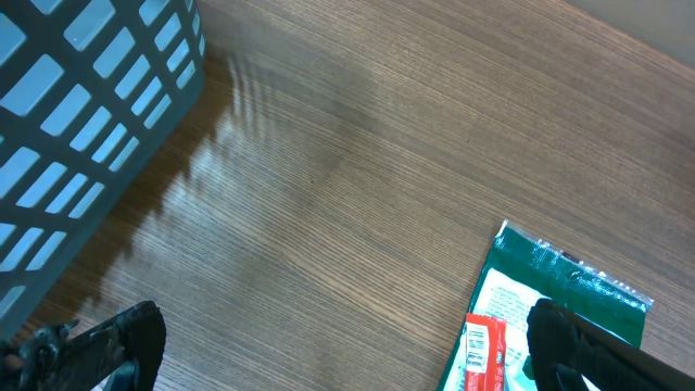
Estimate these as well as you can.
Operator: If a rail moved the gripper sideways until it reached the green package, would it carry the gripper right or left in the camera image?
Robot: right
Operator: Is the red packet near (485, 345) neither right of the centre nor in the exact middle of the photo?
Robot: no
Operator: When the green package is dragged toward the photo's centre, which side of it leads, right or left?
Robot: left
